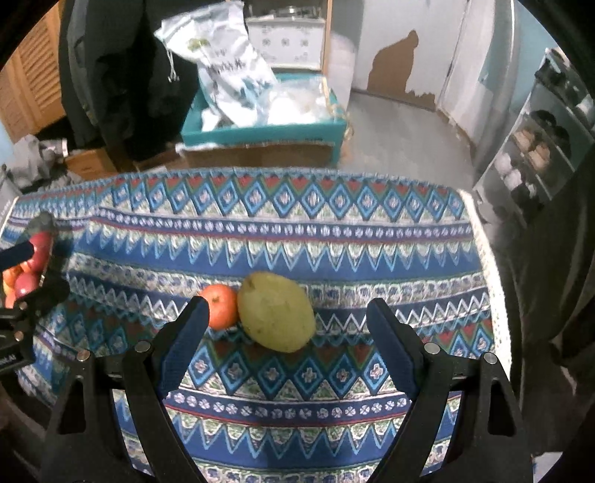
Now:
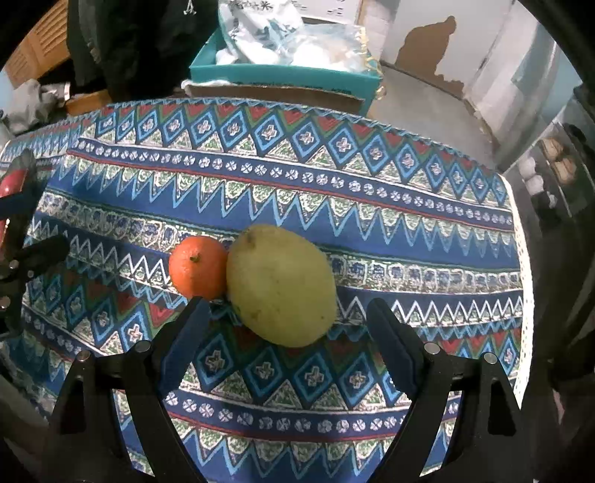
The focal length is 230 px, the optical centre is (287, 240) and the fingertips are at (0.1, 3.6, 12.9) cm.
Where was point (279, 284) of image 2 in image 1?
[273, 310]
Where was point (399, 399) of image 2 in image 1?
[381, 388]
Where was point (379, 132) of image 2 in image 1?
[341, 182]
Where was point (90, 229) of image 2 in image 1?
[124, 283]
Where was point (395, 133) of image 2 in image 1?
[355, 180]
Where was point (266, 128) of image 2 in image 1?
[253, 194]
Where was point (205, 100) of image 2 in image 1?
[202, 172]
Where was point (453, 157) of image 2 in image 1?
[409, 188]
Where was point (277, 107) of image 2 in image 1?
[259, 175]
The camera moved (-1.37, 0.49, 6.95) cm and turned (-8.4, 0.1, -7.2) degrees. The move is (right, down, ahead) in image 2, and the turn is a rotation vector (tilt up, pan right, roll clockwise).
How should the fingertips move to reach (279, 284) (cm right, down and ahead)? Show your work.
Match in image 1: (273, 310)
Lens distortion: too large to triangulate
Depth by eye ~ 11.7 cm
Right of the camera = (x - centre x) * depth / focal length = (279 - 287) * 11.7 / 230 = -0.4 cm
Down from the camera = (y - centre y) * depth / focal length = (284 - 240) * 11.7 / 230 = 2.2 cm
From the fingertips = (right, down, depth) - fingertips = (-0.4, 2.2, 11.7) - (0.1, 3.6, 12.9) = (-0.5, -1.4, -1.2) cm
Between the fingers? maybe
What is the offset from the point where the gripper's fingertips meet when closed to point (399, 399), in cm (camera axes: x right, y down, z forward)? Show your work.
Match in image 1: (381, 388)
Lens distortion: too large to triangulate
Depth by eye ~ 13.8 cm
Right of the camera ~ 9.2 cm
Down from the camera ~ 13.0 cm
From the fingertips = (right, down, depth) - fingertips = (9.2, 13.0, 13.8) - (0.1, 3.6, 12.9) = (9.1, 9.4, 0.9) cm
Between the fingers? no
